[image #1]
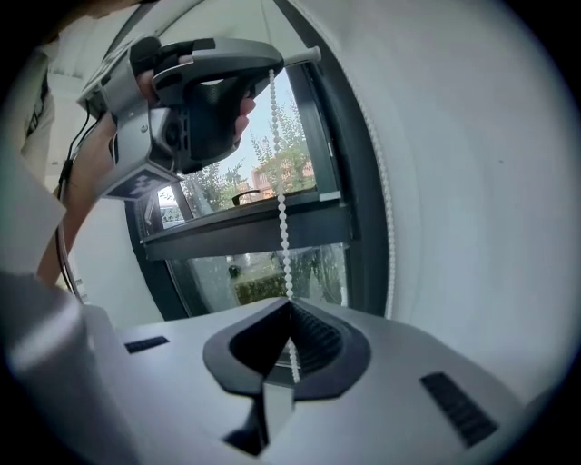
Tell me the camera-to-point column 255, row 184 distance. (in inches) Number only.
18.6
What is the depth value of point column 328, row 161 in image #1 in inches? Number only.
7.4
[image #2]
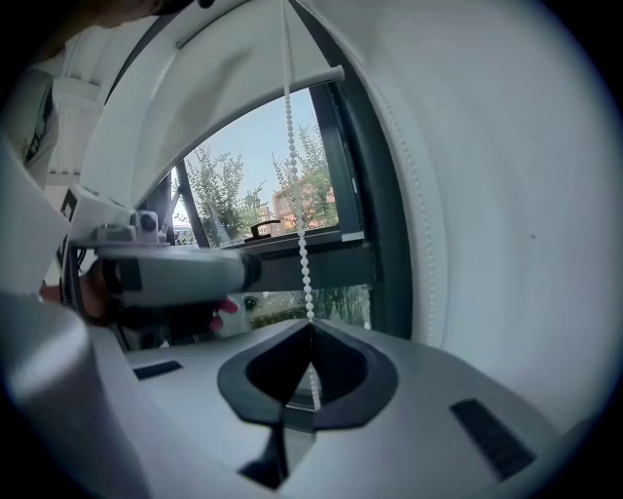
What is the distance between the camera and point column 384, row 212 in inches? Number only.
6.2
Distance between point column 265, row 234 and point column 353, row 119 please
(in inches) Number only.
17.6
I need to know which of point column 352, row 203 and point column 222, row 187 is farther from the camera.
point column 222, row 187
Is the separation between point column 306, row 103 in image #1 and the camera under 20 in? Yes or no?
yes
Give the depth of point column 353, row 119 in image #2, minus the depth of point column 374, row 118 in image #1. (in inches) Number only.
1.7
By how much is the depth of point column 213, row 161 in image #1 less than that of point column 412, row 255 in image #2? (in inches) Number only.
1.5
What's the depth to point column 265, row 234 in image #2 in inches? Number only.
20.6
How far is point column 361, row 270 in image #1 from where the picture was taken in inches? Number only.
7.1
